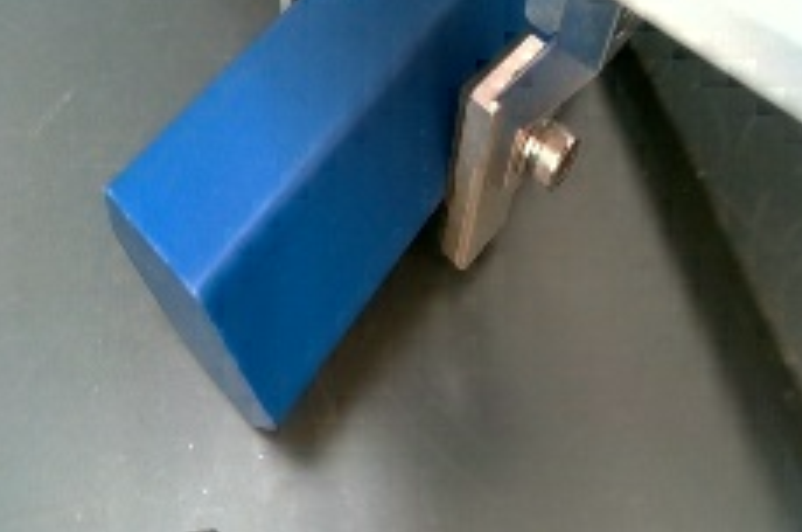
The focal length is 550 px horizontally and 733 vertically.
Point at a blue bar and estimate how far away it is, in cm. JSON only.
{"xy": [267, 215], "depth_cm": 10.2}
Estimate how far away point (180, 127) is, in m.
0.113
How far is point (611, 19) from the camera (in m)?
0.108
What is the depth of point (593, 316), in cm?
13.7
